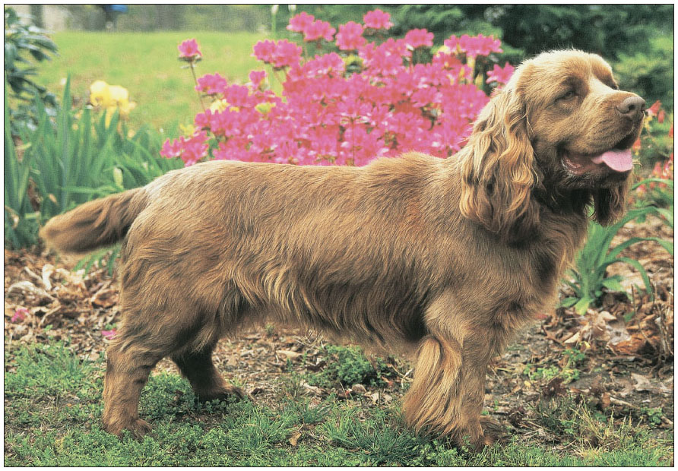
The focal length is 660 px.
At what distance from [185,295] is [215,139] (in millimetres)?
2295

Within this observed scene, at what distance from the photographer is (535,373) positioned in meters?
4.11

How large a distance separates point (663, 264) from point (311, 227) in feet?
11.2

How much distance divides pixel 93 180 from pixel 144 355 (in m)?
2.61

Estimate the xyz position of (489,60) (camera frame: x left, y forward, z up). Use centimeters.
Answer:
(-123, 538, 143)

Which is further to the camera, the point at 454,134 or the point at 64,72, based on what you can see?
the point at 64,72

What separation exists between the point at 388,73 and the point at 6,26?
3724 mm

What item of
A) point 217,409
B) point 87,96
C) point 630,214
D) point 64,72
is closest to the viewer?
point 217,409

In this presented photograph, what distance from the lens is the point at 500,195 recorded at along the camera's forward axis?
9.36ft

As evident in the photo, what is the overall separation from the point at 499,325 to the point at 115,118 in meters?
4.02

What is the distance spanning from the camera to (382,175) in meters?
3.23

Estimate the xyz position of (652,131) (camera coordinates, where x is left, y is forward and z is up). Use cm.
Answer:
(-323, 679, 108)

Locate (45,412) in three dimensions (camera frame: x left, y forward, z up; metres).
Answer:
(1.59, 3.55, -0.96)

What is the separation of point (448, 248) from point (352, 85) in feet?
5.99

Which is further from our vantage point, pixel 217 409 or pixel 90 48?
pixel 90 48

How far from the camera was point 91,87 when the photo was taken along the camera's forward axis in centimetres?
627

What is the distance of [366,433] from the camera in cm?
326

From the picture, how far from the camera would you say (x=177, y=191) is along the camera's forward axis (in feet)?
10.5

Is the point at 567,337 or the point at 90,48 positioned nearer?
the point at 567,337

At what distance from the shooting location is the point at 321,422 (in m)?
3.53

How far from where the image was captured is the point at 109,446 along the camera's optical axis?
3.11 m

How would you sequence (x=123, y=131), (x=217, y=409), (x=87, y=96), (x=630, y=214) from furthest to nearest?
(x=87, y=96), (x=123, y=131), (x=630, y=214), (x=217, y=409)

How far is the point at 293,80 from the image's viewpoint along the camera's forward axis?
472cm
